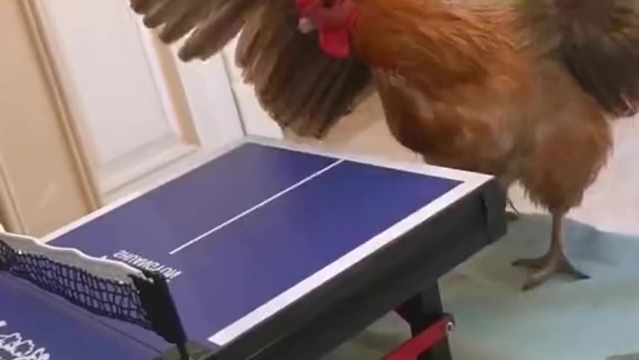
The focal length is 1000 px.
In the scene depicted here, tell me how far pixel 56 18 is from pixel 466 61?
919 millimetres

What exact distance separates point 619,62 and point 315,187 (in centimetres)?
47

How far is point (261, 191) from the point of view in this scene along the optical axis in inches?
52.4

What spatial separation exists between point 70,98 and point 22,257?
33.9 inches

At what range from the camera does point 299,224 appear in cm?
119

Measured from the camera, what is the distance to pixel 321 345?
1017 mm

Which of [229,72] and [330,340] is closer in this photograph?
[330,340]

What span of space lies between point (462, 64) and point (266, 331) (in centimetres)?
55

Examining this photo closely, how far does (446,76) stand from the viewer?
4.45ft

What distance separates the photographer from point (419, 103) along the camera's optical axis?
138cm

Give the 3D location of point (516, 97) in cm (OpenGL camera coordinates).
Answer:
(27, 11, -138)

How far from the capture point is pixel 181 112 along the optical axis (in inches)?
84.9

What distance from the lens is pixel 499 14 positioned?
1426 mm

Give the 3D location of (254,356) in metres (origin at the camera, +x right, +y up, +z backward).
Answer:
(-0.06, -0.17, -0.96)

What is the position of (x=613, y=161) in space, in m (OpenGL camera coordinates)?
(0.66, 0.04, -2.23)

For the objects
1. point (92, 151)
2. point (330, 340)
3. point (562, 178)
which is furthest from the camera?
point (92, 151)

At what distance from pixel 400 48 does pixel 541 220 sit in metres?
0.61

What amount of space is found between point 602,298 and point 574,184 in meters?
0.18

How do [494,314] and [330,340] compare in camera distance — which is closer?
[330,340]

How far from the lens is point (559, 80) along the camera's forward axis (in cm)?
142

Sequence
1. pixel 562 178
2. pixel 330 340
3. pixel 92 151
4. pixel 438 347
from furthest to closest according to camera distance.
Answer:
pixel 92 151 → pixel 562 178 → pixel 438 347 → pixel 330 340

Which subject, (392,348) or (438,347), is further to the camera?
(392,348)

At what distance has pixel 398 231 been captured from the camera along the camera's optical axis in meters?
1.08
